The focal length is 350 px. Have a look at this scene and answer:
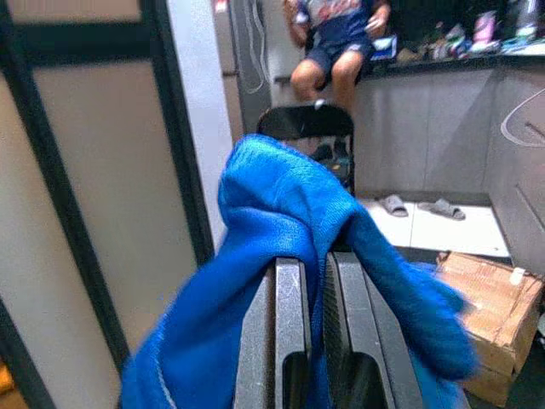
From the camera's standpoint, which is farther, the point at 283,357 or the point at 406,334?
the point at 406,334

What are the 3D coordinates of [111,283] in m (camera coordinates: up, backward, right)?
(-0.209, -0.850, -0.403)

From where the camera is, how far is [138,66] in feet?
2.63

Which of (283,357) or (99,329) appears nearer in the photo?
(283,357)

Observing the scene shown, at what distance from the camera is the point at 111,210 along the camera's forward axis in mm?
823

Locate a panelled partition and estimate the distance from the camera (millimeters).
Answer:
[94, 188], 787 millimeters

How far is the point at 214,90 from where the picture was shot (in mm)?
1015

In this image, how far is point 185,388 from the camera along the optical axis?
0.10 meters

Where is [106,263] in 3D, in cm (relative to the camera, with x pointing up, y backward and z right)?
(-15.7, -83.1, -40.7)

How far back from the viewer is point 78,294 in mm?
796

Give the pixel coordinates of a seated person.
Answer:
(341, 43)

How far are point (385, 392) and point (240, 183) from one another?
0.07 metres

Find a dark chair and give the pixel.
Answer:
[306, 128]

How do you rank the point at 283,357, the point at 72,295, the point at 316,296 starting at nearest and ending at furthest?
the point at 283,357
the point at 316,296
the point at 72,295

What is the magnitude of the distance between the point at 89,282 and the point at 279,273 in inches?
33.98

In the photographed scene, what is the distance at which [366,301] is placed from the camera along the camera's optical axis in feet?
0.25

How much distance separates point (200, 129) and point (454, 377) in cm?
96.6

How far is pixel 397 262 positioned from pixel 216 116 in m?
1.01

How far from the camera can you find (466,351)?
96 mm

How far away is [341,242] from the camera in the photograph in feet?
0.31

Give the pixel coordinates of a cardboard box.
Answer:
(485, 298)
